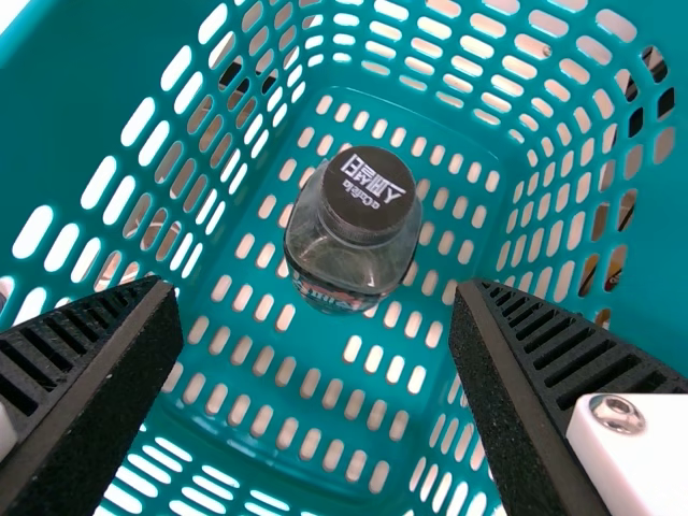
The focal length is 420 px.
How far would I have to move to get from pixel 661,274 to pixel 527,377 in a straight line? Give it in cm.
Answer:
about 12.8 cm
I want to know how far pixel 661,274 is from the camera. Give it in cm.
Answer:
about 16.8 cm
Report the depth value at pixel 447,450. Give it in cm.
Answer:
about 25.5 cm
how far between pixel 562,368 and pixel 538,55
Give it in cm.
Answer:
about 27.7 cm
Which lies at a shorter distance from the camera: pixel 262,438 or pixel 562,368?
Answer:
pixel 562,368
Give me the range from the camera to pixel 538,55. Give it in cm.
Answer:
about 28.9 cm
